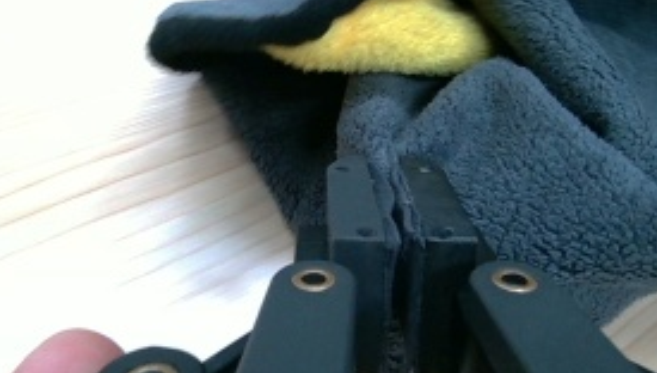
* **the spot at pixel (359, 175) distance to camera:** 0.099 m
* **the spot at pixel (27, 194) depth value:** 0.136 m
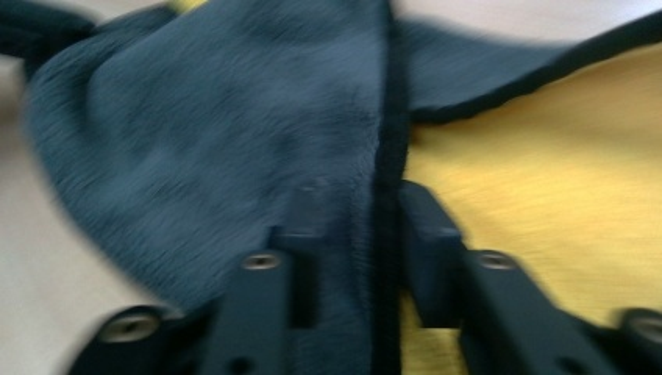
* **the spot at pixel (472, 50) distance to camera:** 0.154 m
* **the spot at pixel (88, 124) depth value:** 0.173 m
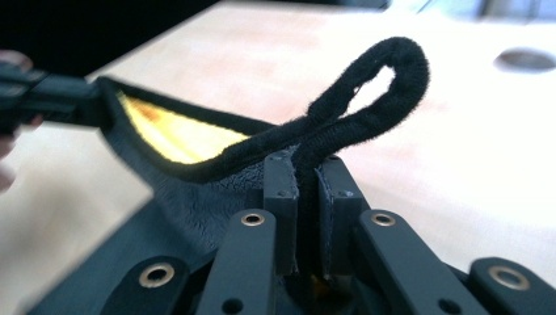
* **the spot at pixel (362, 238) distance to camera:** 0.067 m
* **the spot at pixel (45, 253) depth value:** 0.245 m
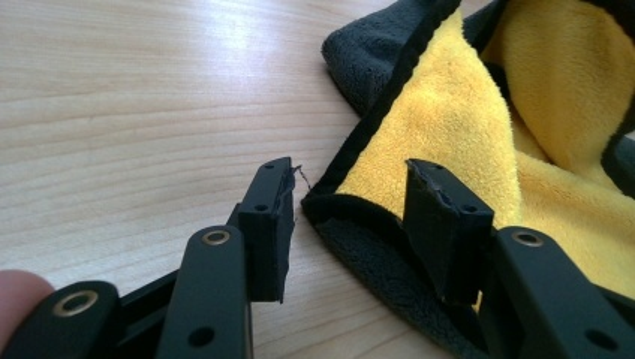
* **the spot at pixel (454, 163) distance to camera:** 0.125 m
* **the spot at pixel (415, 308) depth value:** 0.111 m
